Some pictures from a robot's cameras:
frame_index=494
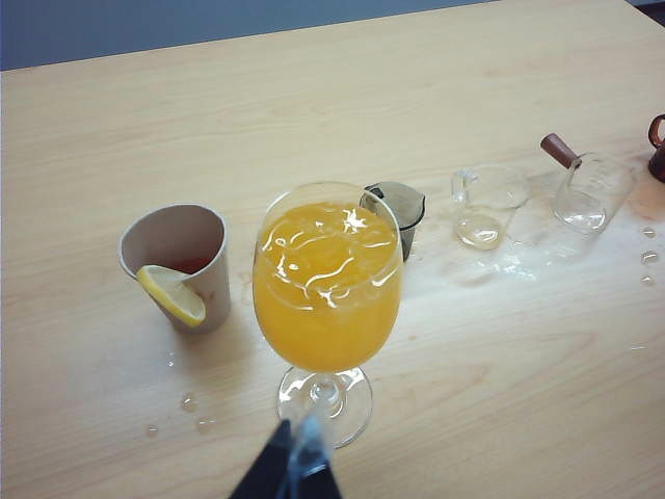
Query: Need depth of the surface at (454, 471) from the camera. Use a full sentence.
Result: The surface at (454, 471) appears at a camera distance of 338 millimeters.
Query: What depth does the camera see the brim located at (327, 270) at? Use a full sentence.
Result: Looking through the camera, the brim located at (327, 270) is about 214 millimeters away.
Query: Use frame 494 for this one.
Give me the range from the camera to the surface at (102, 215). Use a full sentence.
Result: The distance between the lens and the surface at (102, 215) is 477 millimeters.
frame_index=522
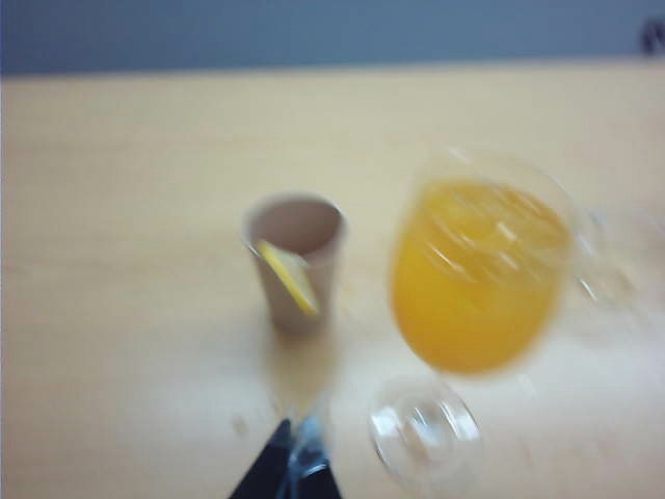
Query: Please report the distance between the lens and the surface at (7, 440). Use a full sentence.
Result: Relative to the camera, the surface at (7, 440) sits at a depth of 318 millimeters.
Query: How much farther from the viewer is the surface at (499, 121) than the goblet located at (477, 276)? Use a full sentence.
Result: The distance from the camera to the surface at (499, 121) minus the distance to the goblet located at (477, 276) comes out to 451 millimeters.
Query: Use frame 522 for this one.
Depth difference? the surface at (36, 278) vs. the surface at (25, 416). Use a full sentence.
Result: Along the viewing axis, the surface at (36, 278) lies beyond the surface at (25, 416) by 90 millimeters.
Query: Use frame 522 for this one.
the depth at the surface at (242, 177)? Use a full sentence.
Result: The estimated depth of the surface at (242, 177) from the camera is 534 millimeters.
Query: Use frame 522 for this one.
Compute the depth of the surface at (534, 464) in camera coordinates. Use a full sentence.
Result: The surface at (534, 464) sits 317 millimeters from the camera.
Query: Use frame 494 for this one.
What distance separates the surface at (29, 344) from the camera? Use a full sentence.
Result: Seen from the camera, the surface at (29, 344) lies at a depth of 389 millimeters.
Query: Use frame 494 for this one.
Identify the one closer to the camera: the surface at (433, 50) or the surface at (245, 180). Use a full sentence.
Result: Of the surface at (433, 50) and the surface at (245, 180), nearest the camera position is the surface at (245, 180).
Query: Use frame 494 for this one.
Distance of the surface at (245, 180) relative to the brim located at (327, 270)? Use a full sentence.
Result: The 3D distance between the brim located at (327, 270) and the surface at (245, 180) comes to 327 millimeters.
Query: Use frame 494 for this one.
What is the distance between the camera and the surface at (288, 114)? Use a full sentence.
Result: From the lens, the surface at (288, 114) is about 586 millimeters away.
